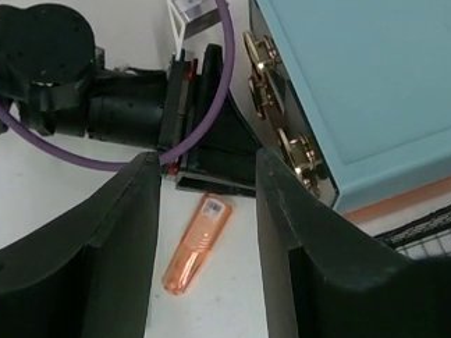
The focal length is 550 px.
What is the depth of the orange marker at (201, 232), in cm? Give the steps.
Physical size ≈ 8.2 cm
Edge pixels: (170, 291), (220, 198)
Apparent size = √((220 − 170)² + (291 − 198)²) = 106 px
Depth = focal length × physical size ÷ apparent size = 550 × 8.2 ÷ 106 = 42.5 cm
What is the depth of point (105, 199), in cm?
10.8
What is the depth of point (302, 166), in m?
0.351
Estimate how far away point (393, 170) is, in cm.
31.8
